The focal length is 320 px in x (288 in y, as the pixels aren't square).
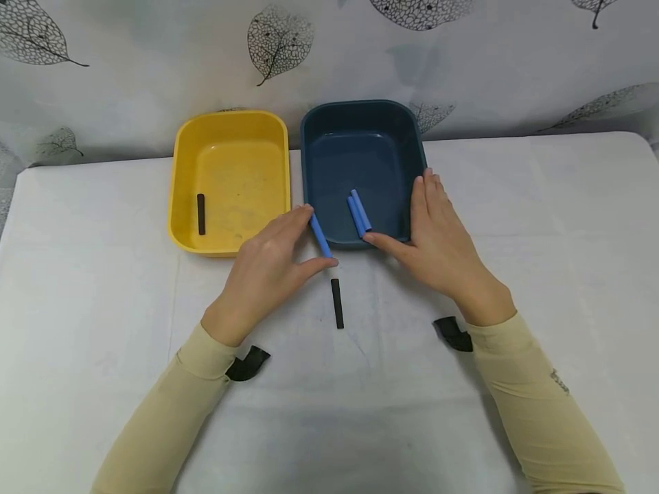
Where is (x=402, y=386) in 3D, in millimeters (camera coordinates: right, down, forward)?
(90, 193, 420)

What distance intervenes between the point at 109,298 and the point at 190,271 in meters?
0.117

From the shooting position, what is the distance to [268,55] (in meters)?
0.384

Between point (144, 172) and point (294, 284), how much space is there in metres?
0.405

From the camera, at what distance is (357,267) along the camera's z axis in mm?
465

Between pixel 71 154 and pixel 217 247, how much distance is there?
14.26 inches

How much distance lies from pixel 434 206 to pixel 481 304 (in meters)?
0.136

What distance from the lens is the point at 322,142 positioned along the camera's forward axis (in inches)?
19.67

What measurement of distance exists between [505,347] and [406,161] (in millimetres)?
313

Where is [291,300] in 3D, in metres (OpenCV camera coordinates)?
(-0.053, 0.082, 0.445)

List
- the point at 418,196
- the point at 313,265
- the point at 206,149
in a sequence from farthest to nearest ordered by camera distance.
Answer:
the point at 206,149 → the point at 418,196 → the point at 313,265

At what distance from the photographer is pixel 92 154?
548 mm

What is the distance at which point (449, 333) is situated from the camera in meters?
0.419

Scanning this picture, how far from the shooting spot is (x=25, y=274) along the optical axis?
410 mm

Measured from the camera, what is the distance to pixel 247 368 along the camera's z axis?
0.361 meters

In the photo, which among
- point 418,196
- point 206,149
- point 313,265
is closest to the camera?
point 313,265

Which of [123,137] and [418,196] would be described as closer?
[418,196]

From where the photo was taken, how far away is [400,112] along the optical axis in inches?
19.84

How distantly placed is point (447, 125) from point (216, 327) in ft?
1.625

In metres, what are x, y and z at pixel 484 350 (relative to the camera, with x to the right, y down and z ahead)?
(0.158, 0.119, 0.360)

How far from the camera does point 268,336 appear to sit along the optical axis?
0.424m

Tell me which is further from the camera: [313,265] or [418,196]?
[418,196]

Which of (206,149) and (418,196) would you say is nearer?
(418,196)
